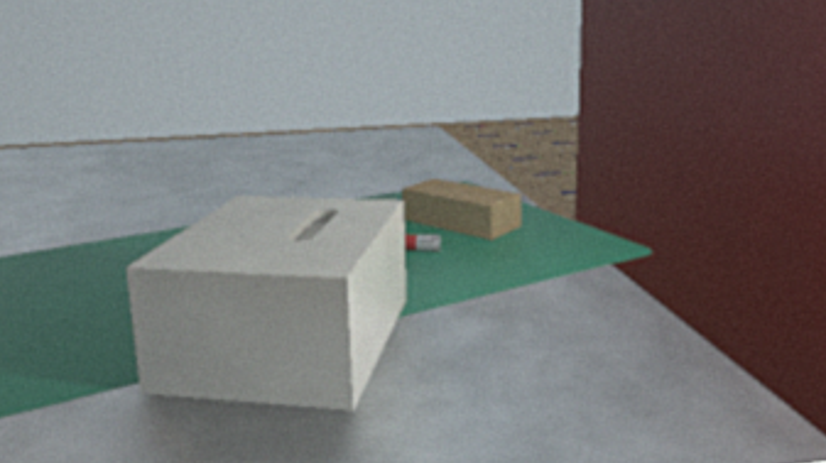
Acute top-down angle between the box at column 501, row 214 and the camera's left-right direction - 40°
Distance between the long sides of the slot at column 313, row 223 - 17 millimetres
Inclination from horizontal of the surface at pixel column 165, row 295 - 90°
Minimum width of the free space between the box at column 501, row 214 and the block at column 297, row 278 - 155 millimetres
